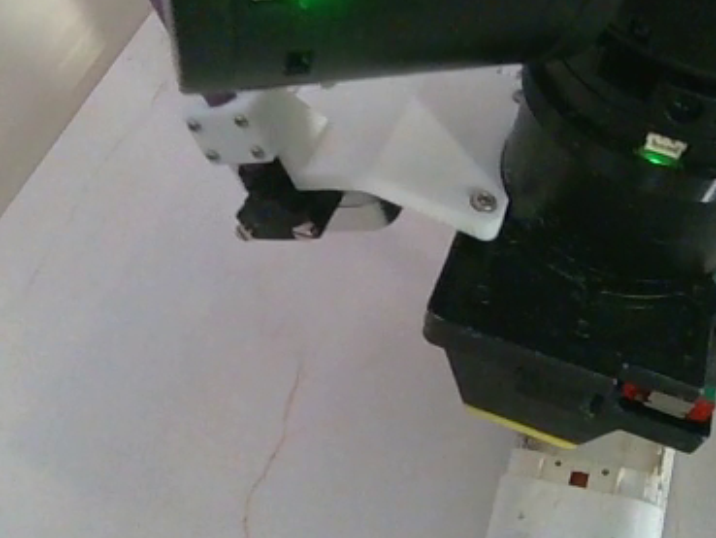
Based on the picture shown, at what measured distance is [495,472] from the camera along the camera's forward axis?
0.275 metres

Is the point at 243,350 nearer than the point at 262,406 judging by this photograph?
No

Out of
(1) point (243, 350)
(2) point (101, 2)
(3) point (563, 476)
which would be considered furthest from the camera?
(2) point (101, 2)

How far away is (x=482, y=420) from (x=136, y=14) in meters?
0.439

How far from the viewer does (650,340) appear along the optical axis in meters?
0.158

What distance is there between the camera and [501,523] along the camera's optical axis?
9.79 inches

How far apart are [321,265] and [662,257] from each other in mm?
224

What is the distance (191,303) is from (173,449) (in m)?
0.077

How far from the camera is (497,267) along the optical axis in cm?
16.7

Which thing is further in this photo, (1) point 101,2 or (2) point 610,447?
(1) point 101,2

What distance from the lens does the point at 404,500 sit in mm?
285

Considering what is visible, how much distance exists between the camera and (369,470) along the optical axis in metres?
0.298

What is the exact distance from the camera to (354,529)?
28.8 centimetres

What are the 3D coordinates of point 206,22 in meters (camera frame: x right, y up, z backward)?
(-0.017, 0.028, -0.088)

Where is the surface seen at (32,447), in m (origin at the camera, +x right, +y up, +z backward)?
(-0.164, -0.090, -0.385)

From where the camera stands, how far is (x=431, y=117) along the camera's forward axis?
0.176 m

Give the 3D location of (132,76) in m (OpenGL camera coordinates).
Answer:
(-0.152, 0.130, -0.525)

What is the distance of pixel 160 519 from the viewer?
32.9 cm

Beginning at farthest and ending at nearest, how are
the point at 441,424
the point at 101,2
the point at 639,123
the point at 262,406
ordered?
the point at 101,2 > the point at 262,406 > the point at 441,424 > the point at 639,123

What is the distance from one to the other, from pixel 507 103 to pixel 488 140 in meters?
0.013

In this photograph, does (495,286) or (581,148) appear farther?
(495,286)

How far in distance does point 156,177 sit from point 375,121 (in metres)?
0.307
